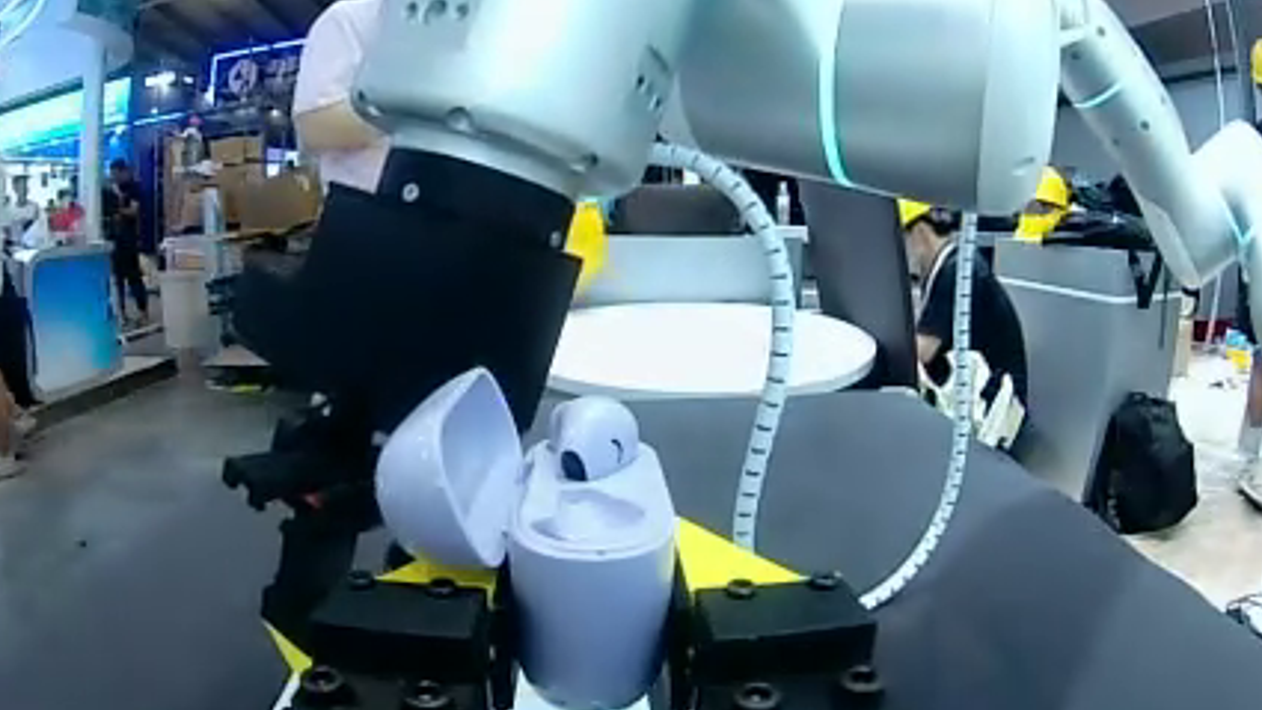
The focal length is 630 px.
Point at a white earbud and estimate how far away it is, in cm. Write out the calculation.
Position in the image: (592, 429)
Edges: (583, 400), (607, 474)
Span in the image = √((607 - 583)² + (474 - 400)²) = 78 px
Actual span ≈ 1.3 cm
Depth = focal length × actual span / span in the image = 630 × 1.3 / 78 = 10.5 cm
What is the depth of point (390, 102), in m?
0.153
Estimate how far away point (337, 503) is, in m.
0.163
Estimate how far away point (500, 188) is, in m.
0.162
